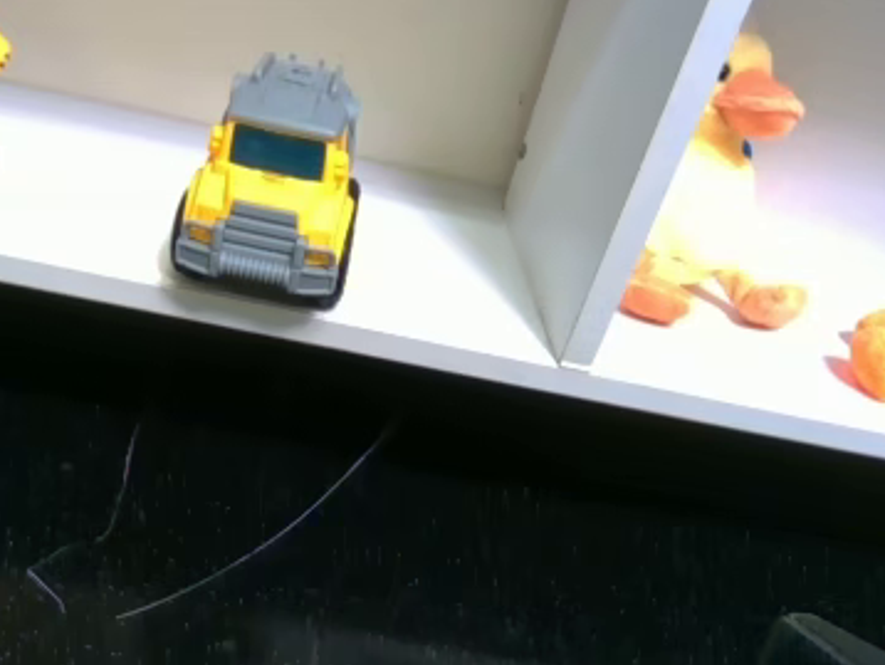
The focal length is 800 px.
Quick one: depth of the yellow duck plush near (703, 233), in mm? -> Roughly 353mm from the viewpoint.
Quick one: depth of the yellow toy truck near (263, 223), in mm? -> Roughly 261mm from the viewpoint.
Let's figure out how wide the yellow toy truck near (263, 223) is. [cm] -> Close to 5.1cm.
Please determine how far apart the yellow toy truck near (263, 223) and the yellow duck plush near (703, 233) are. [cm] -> ~21.0cm
